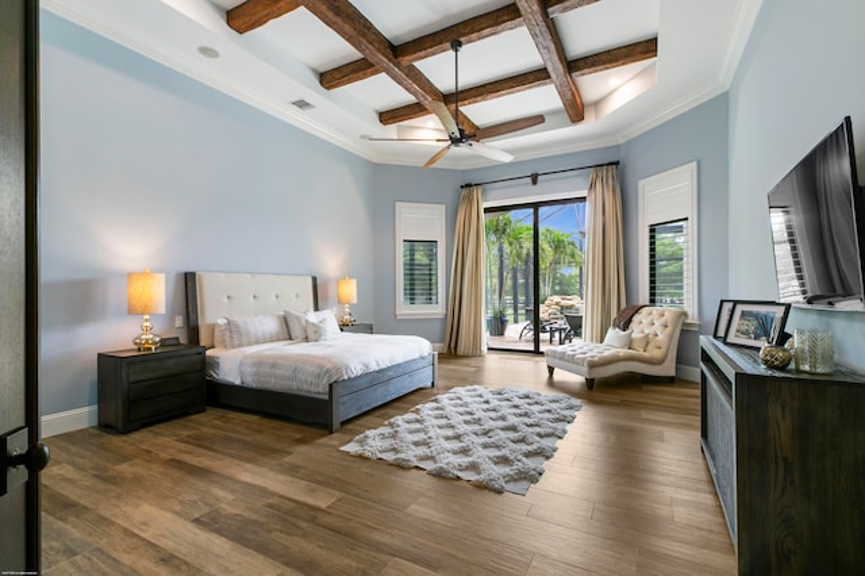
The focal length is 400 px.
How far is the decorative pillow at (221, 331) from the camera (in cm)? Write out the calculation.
Edges: (219, 318), (221, 348)
Physical size: about 29.5 cm
Apparent size = sqrt((221 - 219)^2 + (348 - 318)^2) = 30 px
Distance = focal length * physical size / apparent size = 400 * 29.5 / 30 = 393.3 cm
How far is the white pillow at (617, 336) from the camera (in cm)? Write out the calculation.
Edges: (605, 335), (630, 340)
Physical size: about 31.3 cm
Apparent size = sqrt((630 - 605)^2 + (340 - 335)^2) = 25 px
Distance = focal length * physical size / apparent size = 400 * 31.3 / 25 = 500.8 cm
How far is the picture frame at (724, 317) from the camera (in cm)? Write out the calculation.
Edges: (728, 299), (716, 338)
Physical size: about 28.5 cm
Apparent size = sqrt((728 - 716)^2 + (338 - 299)^2) = 41 px
Distance = focal length * physical size / apparent size = 400 * 28.5 / 41 = 278.0 cm
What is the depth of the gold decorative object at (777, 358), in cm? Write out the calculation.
Edges: (759, 357), (792, 357)
Physical size: about 13.6 cm
Apparent size = 792 - 759 = 33 px
Distance = focal length * physical size / apparent size = 400 * 13.6 / 33 = 164.8 cm
